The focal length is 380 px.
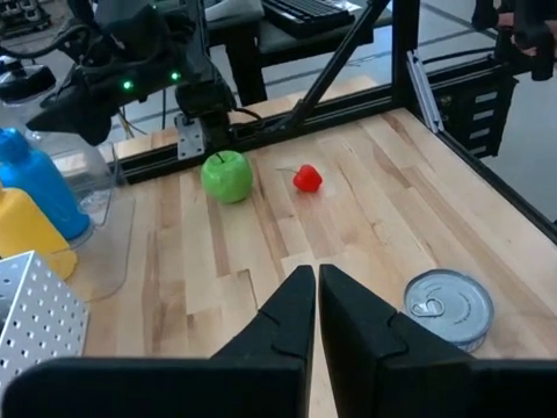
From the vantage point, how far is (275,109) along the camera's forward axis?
79.7 centimetres

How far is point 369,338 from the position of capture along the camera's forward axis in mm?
64

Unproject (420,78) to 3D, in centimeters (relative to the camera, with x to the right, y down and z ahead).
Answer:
(24.9, -22.9, 65.4)

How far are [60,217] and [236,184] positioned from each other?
271 millimetres

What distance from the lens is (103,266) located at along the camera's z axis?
551 mm

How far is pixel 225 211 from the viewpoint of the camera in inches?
23.40

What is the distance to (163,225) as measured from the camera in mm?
595

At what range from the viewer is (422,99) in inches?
25.84

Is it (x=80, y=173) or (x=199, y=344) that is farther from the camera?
(x=80, y=173)

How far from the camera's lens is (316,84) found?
0.66m

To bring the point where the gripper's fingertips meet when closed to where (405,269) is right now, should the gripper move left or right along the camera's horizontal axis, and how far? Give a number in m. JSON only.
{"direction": "right", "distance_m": 0.143}

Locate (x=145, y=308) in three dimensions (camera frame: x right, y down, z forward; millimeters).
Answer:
(-171, 127, 482)

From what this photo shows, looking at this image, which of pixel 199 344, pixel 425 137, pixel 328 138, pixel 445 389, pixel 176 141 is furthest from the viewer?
pixel 176 141

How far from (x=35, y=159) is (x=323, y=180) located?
0.42 meters

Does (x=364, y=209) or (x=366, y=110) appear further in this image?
(x=366, y=110)

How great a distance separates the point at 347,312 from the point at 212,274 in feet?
1.46

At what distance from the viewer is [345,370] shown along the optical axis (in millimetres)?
78

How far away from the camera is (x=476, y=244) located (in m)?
0.46

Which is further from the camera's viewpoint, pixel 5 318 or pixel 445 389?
pixel 5 318

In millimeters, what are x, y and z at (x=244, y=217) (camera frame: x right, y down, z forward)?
(-52, 13, 577)

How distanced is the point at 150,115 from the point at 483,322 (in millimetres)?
2921

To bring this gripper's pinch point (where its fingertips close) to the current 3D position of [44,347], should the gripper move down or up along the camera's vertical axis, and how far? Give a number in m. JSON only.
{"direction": "down", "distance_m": 0.121}

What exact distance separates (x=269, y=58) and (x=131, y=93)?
55.9 centimetres

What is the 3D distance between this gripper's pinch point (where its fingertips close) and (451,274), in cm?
34.3

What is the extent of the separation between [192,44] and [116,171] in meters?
0.33

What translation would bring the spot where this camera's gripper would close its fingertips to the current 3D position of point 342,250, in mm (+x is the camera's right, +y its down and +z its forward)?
(73, 34, 384)

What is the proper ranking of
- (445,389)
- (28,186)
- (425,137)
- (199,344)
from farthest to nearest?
1. (425,137)
2. (28,186)
3. (199,344)
4. (445,389)
